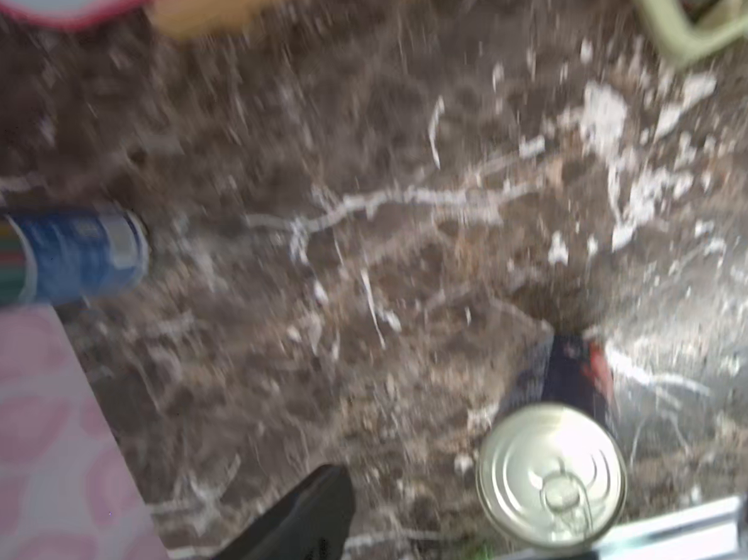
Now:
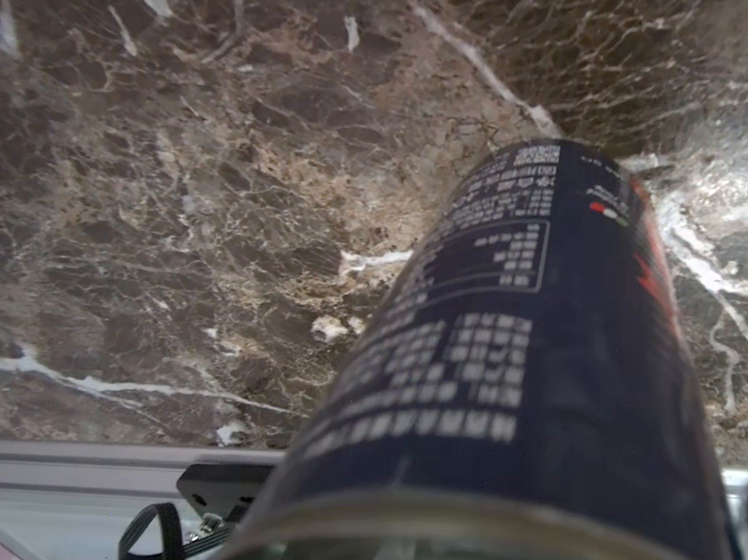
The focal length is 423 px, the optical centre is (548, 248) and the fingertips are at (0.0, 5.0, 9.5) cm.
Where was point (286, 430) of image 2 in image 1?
[439, 553]
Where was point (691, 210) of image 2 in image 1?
[619, 345]
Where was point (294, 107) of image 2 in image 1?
[446, 348]
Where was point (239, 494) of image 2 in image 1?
out of view
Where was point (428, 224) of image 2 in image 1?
[505, 386]
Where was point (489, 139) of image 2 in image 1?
[526, 340]
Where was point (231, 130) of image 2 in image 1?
[419, 366]
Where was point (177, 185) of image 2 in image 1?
[393, 399]
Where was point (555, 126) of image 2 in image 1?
[551, 328]
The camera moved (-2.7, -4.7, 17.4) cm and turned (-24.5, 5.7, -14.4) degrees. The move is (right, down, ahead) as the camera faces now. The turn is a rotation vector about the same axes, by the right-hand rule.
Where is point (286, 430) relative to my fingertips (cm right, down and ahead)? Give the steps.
Same point in image 1: (439, 553)
Lens distortion: small, but non-square pixels can throw off triangulation
Estimated depth ≈ 21.7 cm
Right of the camera ≈ -13.4 cm
Down from the camera ≈ 8.7 cm
Offset = (right, down, depth) - fingertips = (-13.4, 8.7, 21.7) - (0.0, 5.0, 9.5) = (-13.4, 3.7, 12.2) cm
Is that point where the fingertips would close? no
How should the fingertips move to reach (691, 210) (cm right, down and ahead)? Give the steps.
Same point in image 1: (619, 345)
Lens distortion: small
Corrected for the turn = (619, 345) rotated by (24.5, -5.7, 14.4) degrees = (572, 172)
Parallax in x = 572 - 691 = -119 px
Pixels from centre = 572 - 548 = 24 px
Depth = (focal length · move right - pixels from centre · move ahead) / parallax = (423 · (-2.7) - 24 · 17.4) / (-119) = (-1142.1 - 417.6) / (-119) = -1559.7 / (-119) = 13.1 cm
Right of the camera = (x - centre x) · depth / focal length = (691 - 548) · 13.1 / 423 = 4.4 cm
Down from the camera = (y - centre y) · depth / focal length = (210 - 248) · 13.1 / 423 = -1.2 cm
Offset = (right, down, depth) - fingertips = (4.4, -1.2, 13.1) - (0.0, 5.0, 9.5) = (4.4, -6.2, 3.6) cm
Is that point where the fingertips would close? no
